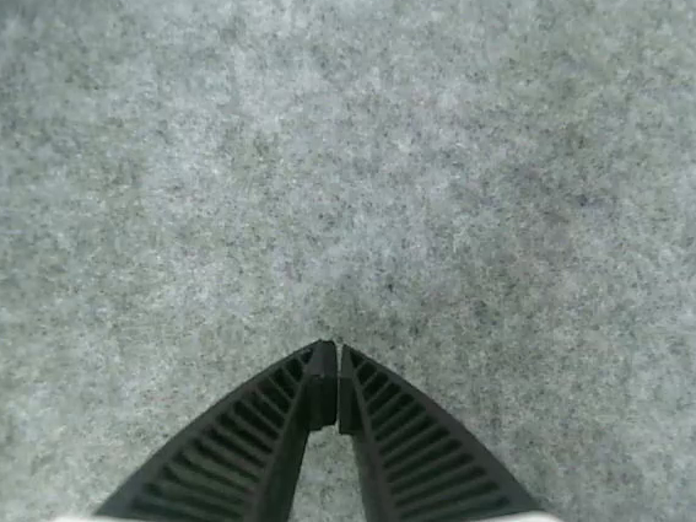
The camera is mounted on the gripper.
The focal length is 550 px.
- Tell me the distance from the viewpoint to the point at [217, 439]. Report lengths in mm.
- I'd say 96 mm.
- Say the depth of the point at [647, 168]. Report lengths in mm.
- Somewhere near 147 mm.
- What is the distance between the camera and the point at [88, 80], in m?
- 0.152 m.
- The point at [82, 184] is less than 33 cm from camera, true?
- yes
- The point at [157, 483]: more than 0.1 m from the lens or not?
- no
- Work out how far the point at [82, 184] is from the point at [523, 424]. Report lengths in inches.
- It's about 5.1 in.
